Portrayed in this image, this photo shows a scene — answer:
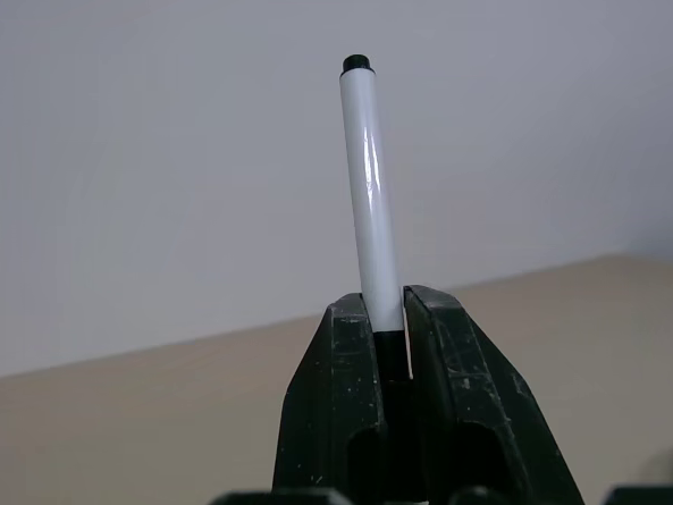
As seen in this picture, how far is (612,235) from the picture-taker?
82.7cm

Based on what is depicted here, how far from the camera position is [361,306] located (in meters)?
0.087

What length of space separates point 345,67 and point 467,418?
0.268ft

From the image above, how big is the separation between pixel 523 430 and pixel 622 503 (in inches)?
0.52

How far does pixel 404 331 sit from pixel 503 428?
0.032 metres

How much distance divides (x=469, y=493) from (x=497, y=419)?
10 millimetres

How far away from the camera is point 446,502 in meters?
0.063

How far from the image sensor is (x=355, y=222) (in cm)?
9.9

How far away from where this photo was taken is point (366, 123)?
0.102 metres

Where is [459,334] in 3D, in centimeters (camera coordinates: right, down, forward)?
(2.0, 1.3, 7.2)

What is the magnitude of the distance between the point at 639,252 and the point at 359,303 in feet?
3.115

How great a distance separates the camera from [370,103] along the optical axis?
103 mm

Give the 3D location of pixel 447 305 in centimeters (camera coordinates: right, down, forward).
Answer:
(2.0, 0.9, 7.9)

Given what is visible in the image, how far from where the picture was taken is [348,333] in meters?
0.075

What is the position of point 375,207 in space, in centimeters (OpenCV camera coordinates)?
(0.8, -1.0, 9.7)

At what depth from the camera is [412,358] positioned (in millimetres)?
82

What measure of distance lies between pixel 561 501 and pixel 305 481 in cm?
3.2

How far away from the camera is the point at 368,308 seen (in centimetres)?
9.1
